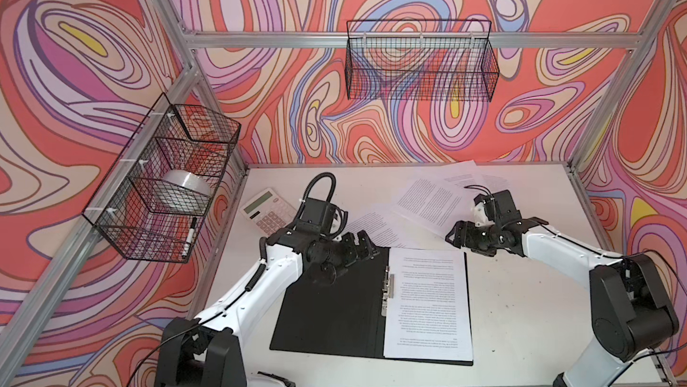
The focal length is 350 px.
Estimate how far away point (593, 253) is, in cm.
55.0
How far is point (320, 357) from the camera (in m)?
0.828
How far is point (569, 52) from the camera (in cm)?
98.3
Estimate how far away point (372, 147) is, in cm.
122.6
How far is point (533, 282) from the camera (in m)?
0.949
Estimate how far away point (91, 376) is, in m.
0.634
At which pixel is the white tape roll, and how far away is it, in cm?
(196, 182), 75.1 cm
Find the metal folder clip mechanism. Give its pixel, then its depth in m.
(389, 289), 0.921 m
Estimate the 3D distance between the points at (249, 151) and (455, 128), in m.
0.717
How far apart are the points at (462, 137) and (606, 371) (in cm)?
81.8
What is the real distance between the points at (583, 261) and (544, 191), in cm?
68.2
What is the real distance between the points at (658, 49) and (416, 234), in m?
0.806
